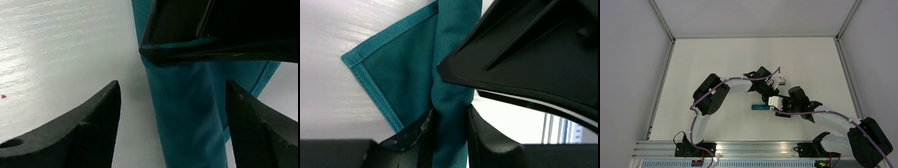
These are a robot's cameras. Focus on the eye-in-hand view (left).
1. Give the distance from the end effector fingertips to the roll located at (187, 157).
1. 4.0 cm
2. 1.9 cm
1
